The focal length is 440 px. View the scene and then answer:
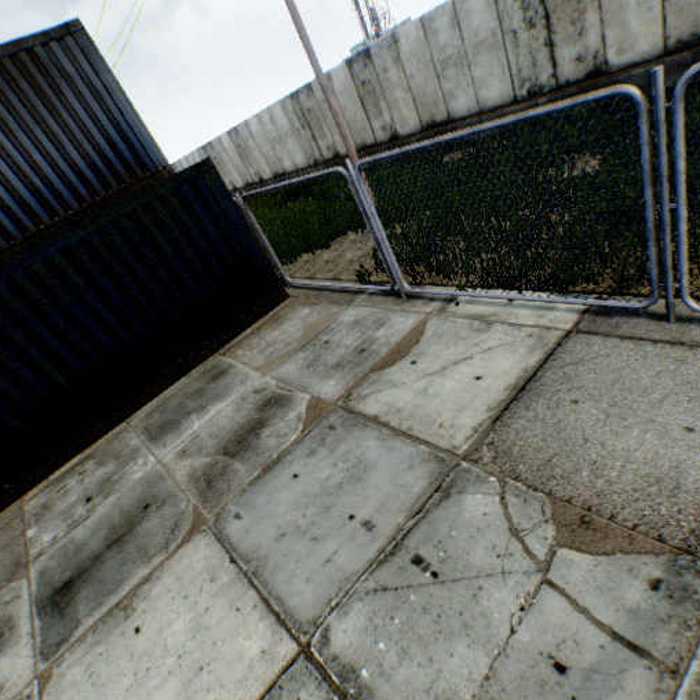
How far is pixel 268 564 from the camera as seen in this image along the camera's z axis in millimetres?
3936

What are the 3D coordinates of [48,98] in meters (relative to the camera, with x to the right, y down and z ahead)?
(-5.72, -4.76, 8.93)

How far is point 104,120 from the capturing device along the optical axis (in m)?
9.49

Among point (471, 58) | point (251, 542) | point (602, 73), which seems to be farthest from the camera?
point (471, 58)

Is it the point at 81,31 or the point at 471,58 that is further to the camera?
the point at 471,58

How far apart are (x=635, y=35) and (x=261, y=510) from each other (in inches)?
491

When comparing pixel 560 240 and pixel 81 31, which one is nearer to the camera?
pixel 560 240

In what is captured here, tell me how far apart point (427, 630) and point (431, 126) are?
1562cm

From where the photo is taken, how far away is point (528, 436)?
12.6ft

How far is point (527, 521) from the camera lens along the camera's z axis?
10.5 ft

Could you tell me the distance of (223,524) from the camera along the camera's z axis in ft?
15.2

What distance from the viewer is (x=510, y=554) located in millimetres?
3041

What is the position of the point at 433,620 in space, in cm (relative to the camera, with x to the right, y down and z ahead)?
(57, 186, 290)

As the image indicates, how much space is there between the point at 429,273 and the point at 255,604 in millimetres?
5818

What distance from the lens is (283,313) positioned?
29.7ft

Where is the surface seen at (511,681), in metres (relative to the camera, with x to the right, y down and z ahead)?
(0.95, 1.94, 2.43)

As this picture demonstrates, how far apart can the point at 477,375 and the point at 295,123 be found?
18.9 metres

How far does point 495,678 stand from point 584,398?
2.43 m

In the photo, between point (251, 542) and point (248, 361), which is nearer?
point (251, 542)

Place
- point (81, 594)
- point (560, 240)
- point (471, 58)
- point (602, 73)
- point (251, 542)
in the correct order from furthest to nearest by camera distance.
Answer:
point (471, 58)
point (602, 73)
point (560, 240)
point (81, 594)
point (251, 542)

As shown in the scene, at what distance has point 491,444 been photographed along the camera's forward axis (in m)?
3.94

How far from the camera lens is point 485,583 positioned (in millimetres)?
2952

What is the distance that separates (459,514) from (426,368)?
7.09 feet
